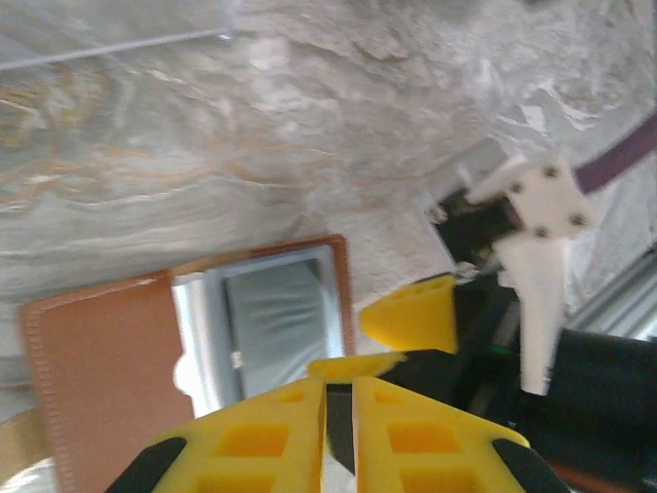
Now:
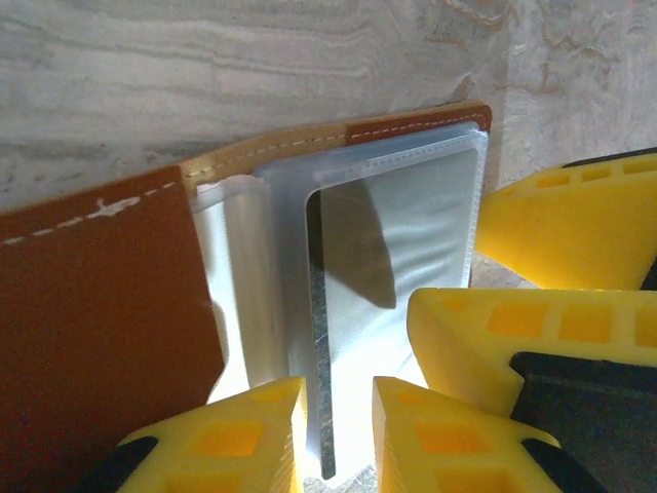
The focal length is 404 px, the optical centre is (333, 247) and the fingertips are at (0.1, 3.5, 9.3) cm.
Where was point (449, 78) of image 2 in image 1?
[285, 218]
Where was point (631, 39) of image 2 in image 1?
[440, 161]
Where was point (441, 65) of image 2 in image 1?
[278, 213]
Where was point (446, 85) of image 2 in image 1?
[284, 222]
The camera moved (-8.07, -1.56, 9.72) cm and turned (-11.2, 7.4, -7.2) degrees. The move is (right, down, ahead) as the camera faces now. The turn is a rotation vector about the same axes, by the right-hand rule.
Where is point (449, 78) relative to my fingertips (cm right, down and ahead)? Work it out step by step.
Match in image 1: (285, 218)
Lens distortion: small
With the camera's turn undone = (285, 218) rotated by (11.2, -7.4, 7.2) degrees = (238, 125)
Shift in x = 238 - 449 = -211 px
Pixels from centre = 238 - 333 = -95 px
Depth = (focal length · move right - pixels from centre · move ahead) / shift = (404 · (-8.07) - (-95) · 9.72) / (-211) = (-3260.28 - (-923.4)) / (-211) = -2336.88 / (-211) = 11.1 cm
Right of the camera = (x - centre x) · depth / focal length = (449 - 333) · 11.1 / 404 = 3.2 cm
Down from the camera = (y - centre y) · depth / focal length = (78 - 247) · 11.1 / 404 = -4.6 cm
From the fingertips = (right, down, depth) - fingertips = (3.2, -4.6, 11.1) - (0.1, 3.5, 9.3) = (3.1, -8.1, 1.8) cm
Between the fingers? no
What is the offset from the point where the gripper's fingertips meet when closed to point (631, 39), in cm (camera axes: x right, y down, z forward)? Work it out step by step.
Match in image 1: (440, 161)
Lens distortion: small
With the camera's turn undone = (440, 161) rotated by (11.2, -7.4, 7.2) degrees = (406, 89)
Shift in x = 406 - 631 = -225 px
Pixels from centre = 406 - 333 = 73 px
Depth = (focal length · move right - pixels from centre · move ahead) / shift = (404 · (-8.07) - 73 · 9.72) / (-225) = (-3260.28 - 709.56) / (-225) = -3969.84 / (-225) = 17.6 cm
Right of the camera ≈ 13.2 cm
Down from the camera ≈ -9.2 cm
From the fingertips = (right, down, depth) - fingertips = (13.2, -9.2, 17.6) - (0.1, 3.5, 9.3) = (13.1, -12.7, 8.3) cm
Between the fingers? no
